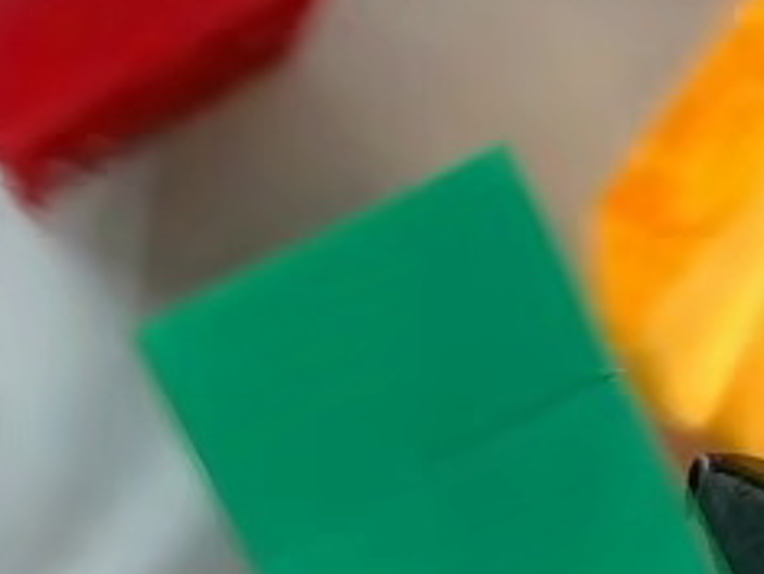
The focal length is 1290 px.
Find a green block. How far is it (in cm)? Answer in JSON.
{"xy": [432, 461], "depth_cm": 9.1}
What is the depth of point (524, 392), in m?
0.091
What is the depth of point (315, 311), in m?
0.091
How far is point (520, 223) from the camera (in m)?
0.090
